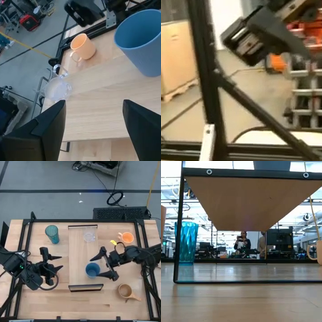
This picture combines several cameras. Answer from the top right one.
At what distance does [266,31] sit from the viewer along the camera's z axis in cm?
28.3

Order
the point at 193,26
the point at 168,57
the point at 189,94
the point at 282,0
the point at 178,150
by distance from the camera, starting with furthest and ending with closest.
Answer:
the point at 189,94 → the point at 168,57 → the point at 178,150 → the point at 193,26 → the point at 282,0

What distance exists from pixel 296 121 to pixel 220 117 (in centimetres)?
169.6

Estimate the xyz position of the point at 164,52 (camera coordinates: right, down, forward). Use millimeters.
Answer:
(-1068, -390, 3833)

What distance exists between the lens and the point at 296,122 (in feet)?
7.463

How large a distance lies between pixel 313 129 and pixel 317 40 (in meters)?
1.492

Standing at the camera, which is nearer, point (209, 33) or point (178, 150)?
point (209, 33)

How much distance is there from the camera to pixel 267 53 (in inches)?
12.84

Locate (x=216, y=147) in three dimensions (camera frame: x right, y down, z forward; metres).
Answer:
(-0.061, 0.161, 0.676)

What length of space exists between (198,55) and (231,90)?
0.108 m

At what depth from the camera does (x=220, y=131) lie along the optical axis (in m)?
0.671

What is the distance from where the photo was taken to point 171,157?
0.744 meters

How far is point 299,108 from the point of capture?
2257mm

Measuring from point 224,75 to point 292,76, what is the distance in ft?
5.467

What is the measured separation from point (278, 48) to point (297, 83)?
6.549 ft

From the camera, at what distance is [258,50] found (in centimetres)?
32.1

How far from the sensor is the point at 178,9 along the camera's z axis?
4.864 m

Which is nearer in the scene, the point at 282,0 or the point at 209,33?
the point at 282,0

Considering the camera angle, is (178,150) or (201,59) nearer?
(201,59)

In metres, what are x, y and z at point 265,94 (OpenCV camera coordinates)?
(0.300, 0.184, 3.616)

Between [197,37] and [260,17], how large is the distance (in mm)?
352

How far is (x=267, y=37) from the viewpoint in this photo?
0.964ft

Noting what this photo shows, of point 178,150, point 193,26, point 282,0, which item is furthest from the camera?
point 178,150
